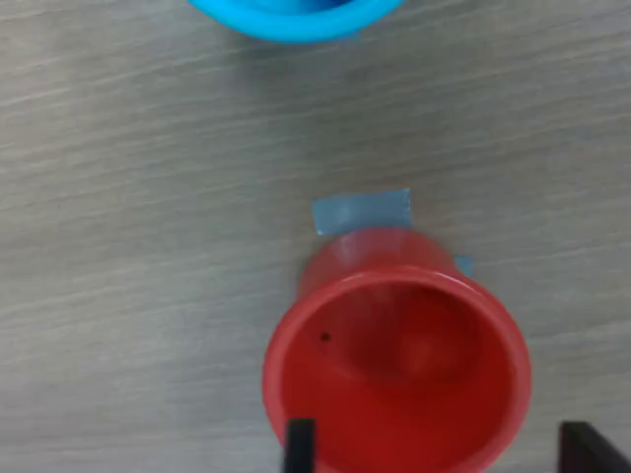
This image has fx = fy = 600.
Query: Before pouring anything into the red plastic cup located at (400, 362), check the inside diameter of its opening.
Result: 8 cm
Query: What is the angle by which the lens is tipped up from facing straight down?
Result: 19 deg
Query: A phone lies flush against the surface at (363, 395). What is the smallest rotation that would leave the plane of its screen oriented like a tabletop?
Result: 81 deg
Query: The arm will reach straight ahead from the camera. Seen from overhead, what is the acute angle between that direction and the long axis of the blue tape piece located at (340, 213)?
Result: 80 deg
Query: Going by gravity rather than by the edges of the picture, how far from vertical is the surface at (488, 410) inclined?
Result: 5 deg
